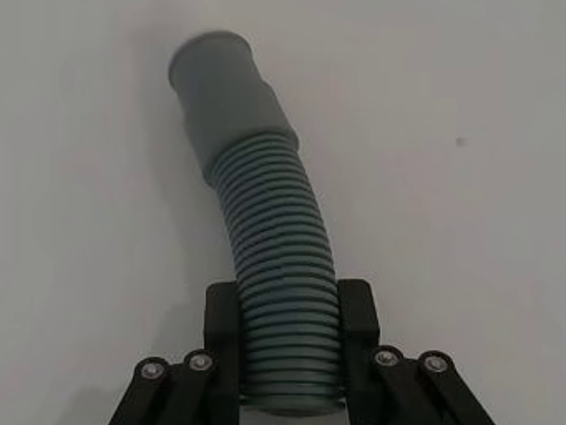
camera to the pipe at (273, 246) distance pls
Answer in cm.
Estimated at 16.6 cm.
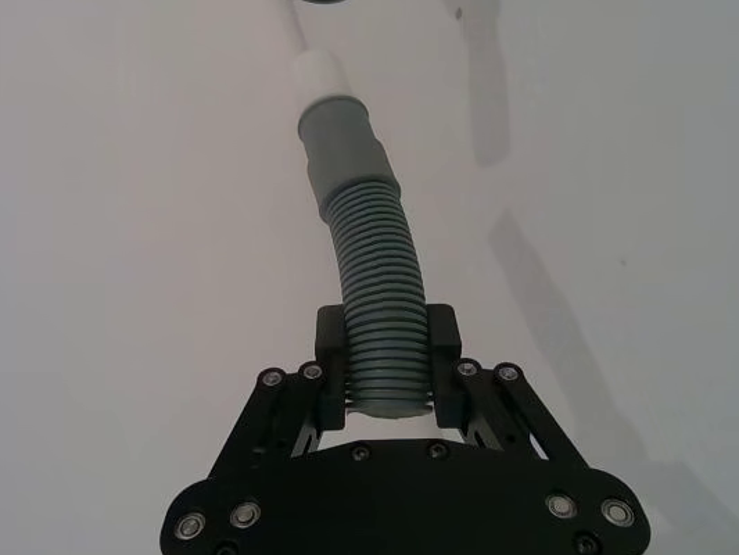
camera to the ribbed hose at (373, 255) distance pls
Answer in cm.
Estimated at 16.6 cm.
